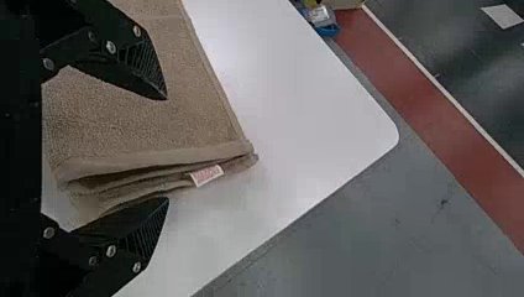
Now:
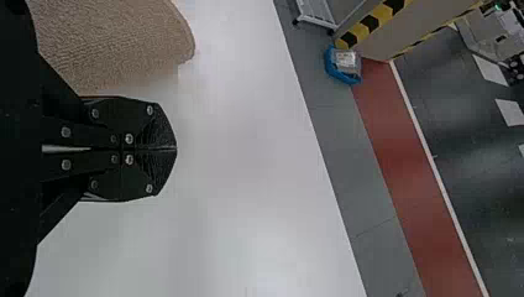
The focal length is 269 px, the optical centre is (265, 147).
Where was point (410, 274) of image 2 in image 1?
[449, 181]
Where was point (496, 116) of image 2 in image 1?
[488, 24]
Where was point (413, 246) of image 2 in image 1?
[443, 158]
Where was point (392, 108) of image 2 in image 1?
[379, 45]
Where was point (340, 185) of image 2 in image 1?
hidden
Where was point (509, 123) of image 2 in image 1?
[504, 25]
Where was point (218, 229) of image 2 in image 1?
[248, 56]
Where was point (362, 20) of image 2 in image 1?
out of view
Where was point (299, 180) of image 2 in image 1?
[293, 33]
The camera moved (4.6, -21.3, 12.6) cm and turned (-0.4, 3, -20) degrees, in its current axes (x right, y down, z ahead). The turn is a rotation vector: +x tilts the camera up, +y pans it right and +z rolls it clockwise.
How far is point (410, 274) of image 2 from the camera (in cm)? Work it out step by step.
In image 1: (449, 181)
Lens distortion: small
Without the rotation = (449, 181) rotated by (0.4, -3, 20) degrees = (408, 235)
Parallax in y = 235 - 274 = -39 px
Pixels from centre = 235 - 147 = 88 px
Depth = (focal length * move down - pixels from centre * move ahead) / parallax = (269 * (-21.3) - 88 * 12.6) / (-39) = (-5729.7 - 1108.8) / (-39) = -6838.5 / (-39) = 175.3 cm
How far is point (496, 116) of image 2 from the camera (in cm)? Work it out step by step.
In image 1: (488, 24)
Lens distortion: small
Without the rotation = (488, 24) rotated by (0.4, -3, 20) degrees = (493, 105)
Parallax in y = 105 - 116 = -11 px
Pixels from centre = 105 - 147 = -42 px
Depth = (focal length * move down - pixels from centre * move ahead) / parallax = (269 * (-21.3) - (-42) * 12.6) / (-11) = (-5729.7 - (-529.2)) / (-11) = -5200.5 / (-11) = 472.8 cm
